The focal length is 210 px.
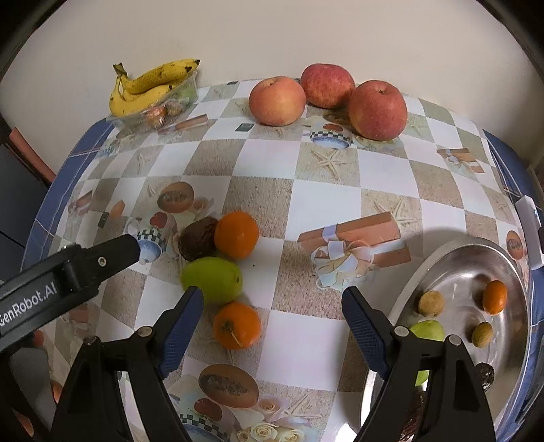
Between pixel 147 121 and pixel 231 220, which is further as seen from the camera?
pixel 147 121

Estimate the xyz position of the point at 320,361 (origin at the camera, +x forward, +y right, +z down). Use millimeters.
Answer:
(138, 39, 100)

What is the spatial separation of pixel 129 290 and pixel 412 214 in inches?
11.84

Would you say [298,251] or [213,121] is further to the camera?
[213,121]

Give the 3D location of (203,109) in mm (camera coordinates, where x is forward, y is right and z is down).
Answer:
(298, -115, -211)

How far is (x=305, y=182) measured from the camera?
19.7 centimetres

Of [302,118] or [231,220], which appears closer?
[231,220]

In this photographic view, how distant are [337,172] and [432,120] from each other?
9.04 inches

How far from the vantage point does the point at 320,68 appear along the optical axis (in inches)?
8.27

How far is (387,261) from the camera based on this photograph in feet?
0.524

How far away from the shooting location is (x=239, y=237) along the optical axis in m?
0.157

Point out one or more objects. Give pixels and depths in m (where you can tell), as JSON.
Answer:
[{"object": "clear tray", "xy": [136, 119]}, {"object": "green fruit", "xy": [211, 279], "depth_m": 0.143}, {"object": "brown fruit", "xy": [198, 238], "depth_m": 0.164}, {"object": "metal bowl", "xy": [452, 252]}]

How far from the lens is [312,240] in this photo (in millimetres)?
178

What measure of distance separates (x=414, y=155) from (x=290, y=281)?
214mm

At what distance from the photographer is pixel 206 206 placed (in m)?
0.207

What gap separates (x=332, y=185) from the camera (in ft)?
0.629

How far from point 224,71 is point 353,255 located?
39.3cm

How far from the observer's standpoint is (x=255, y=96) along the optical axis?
0.212m
